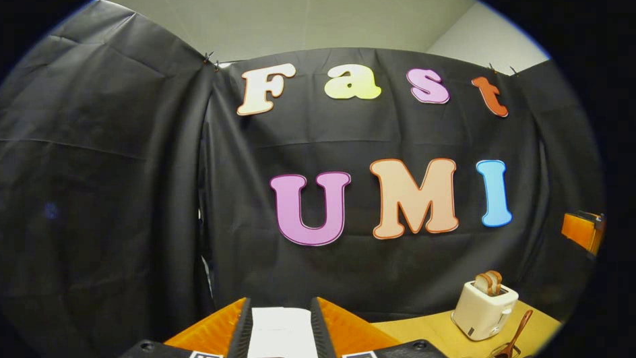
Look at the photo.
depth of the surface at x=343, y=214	31 inches.
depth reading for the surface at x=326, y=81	37 inches.
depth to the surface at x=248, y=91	39 inches.
